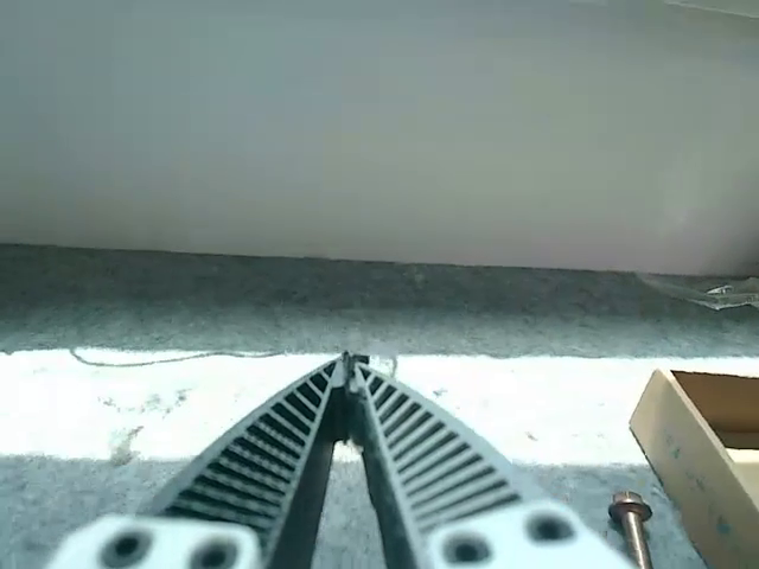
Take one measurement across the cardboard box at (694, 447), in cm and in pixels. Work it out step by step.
True span ≈ 9.9 cm
Edge pixels: (694, 373), (694, 544)
Apparent span = 544 - 373 = 171 px
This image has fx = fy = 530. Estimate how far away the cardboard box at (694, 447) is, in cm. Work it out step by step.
Distance from the camera = focal length · true span / apparent span = 530 · 9.9 / 171 = 30.7 cm
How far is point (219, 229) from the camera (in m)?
0.46
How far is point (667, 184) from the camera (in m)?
0.49
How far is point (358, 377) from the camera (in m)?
0.11
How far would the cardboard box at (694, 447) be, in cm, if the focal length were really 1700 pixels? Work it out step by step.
Distance from the camera = focal length · true span / apparent span = 1700 · 9.9 / 171 = 98.4 cm
